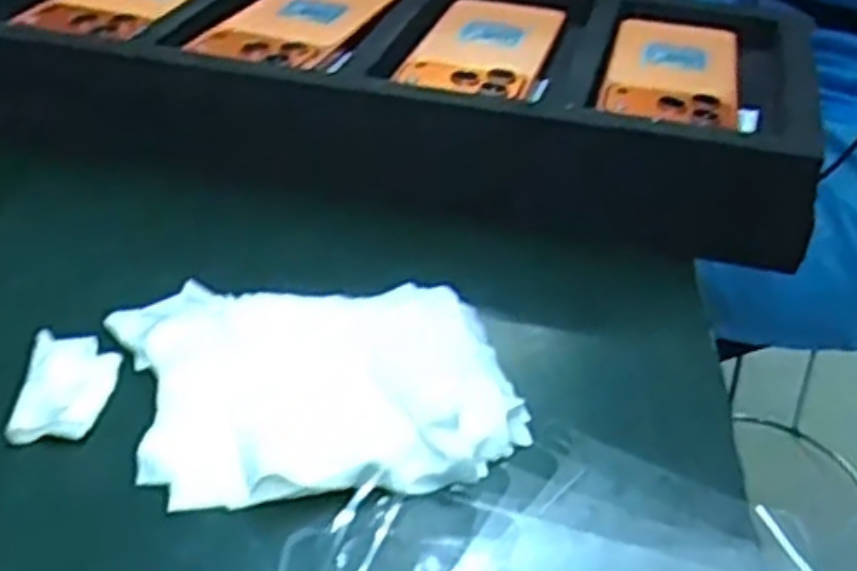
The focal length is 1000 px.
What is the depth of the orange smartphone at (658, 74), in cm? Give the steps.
Edges: (607, 64), (738, 81)
True span across the view ≈ 7.8 cm
Span in the image = √((738 - 607)² + (81 - 64)²) = 132 px
Depth = focal length · true span / span in the image = 1000 · 7.8 / 132 = 59.1 cm
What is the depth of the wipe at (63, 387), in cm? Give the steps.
Edges: (50, 330), (11, 445)
True span across the view ≈ 4.7 cm
Span in the image = √((50 - 11)² + (445 - 330)²) = 121 px
Depth = focal length · true span / span in the image = 1000 · 4.7 / 121 = 38.8 cm
